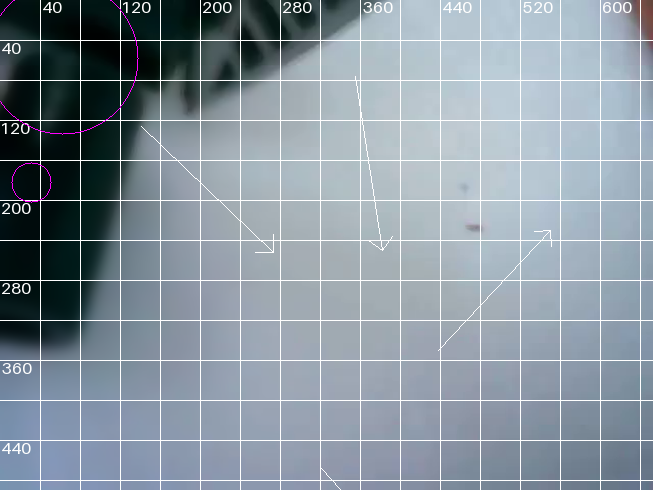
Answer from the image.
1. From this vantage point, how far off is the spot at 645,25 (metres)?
0.13 metres
